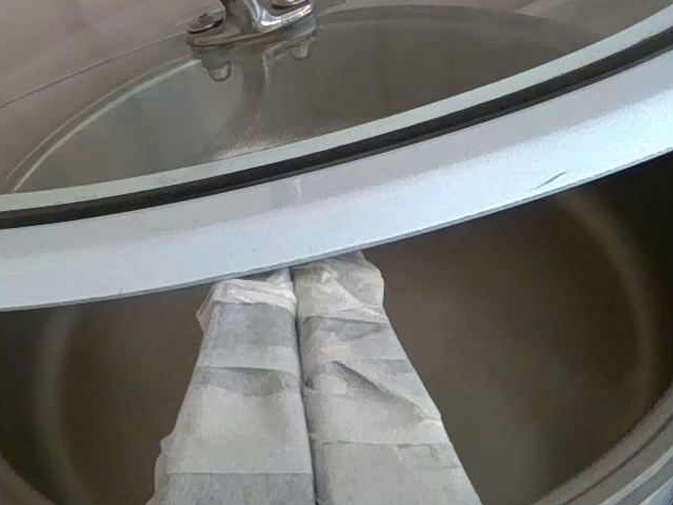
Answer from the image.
Which is further off, the point at 553,226 or the point at 652,463?

the point at 553,226

From the camera, how far is the point at 68,436 in cm?

~31.5 cm

Next, the distance between the point at 550,290 and the point at 45,362. I need it in cm.

~25.2 cm

Looking at this photo, is the point at 7,412 or the point at 550,290 farther from where the picture was taken?

the point at 550,290

Depth reading at the point at 613,197 in cm?

~32.7 cm

depth of the point at 45,362
I need it in cm.

~33.4 cm

I'd like to know the distance between the point at 652,463 and the point at 553,226. I need it in cm.

~18.3 cm

So how far is the point at 613,197 from the point at 68,436 in cm?

~27.2 cm

